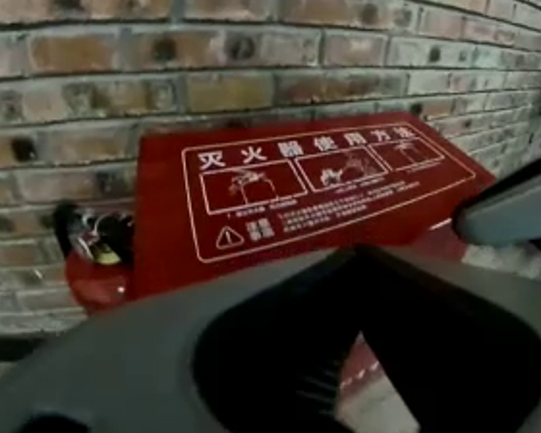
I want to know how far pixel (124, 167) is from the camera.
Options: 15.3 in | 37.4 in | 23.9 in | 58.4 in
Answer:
15.3 in
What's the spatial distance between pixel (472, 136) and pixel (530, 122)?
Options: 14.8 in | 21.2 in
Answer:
14.8 in
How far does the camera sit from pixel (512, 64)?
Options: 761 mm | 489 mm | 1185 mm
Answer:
489 mm
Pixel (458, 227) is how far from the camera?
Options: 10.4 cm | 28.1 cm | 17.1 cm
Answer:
17.1 cm
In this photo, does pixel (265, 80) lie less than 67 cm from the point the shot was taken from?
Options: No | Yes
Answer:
Yes
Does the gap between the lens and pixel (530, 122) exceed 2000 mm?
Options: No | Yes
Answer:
No
